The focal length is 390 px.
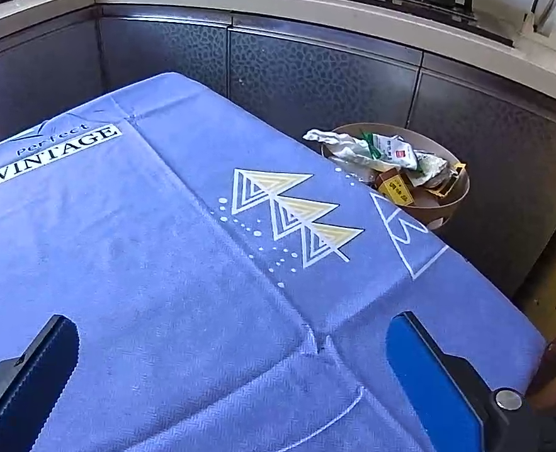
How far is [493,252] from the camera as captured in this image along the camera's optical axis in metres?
0.718

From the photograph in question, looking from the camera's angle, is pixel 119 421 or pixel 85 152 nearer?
pixel 119 421

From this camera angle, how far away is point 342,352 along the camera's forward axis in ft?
0.860

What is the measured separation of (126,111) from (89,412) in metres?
0.384

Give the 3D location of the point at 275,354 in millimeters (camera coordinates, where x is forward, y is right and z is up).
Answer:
(256, 0, -87)

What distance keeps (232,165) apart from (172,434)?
0.269 metres

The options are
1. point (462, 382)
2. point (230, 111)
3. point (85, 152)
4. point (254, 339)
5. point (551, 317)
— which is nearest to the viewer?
point (462, 382)

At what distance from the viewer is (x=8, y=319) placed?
0.238 m

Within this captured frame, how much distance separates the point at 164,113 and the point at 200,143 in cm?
8.6

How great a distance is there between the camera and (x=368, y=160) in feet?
1.521

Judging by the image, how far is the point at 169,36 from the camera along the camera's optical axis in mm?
745

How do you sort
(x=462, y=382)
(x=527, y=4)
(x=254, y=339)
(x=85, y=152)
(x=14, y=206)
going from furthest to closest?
(x=527, y=4)
(x=85, y=152)
(x=14, y=206)
(x=254, y=339)
(x=462, y=382)

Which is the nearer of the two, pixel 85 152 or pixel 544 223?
pixel 85 152

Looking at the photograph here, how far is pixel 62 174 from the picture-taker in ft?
1.199

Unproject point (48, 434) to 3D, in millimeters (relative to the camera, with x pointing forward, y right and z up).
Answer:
(188, -141, -135)

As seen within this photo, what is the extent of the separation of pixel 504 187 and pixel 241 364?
0.615 meters

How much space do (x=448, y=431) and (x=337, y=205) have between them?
0.296m

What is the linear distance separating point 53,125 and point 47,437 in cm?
39.7

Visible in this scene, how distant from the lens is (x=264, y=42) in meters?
0.678

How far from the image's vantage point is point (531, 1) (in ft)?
2.471

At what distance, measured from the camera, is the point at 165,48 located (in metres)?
0.769

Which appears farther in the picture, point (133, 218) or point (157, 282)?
point (133, 218)

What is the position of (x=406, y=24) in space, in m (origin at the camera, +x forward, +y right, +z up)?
(0.539, 0.214, 0.317)
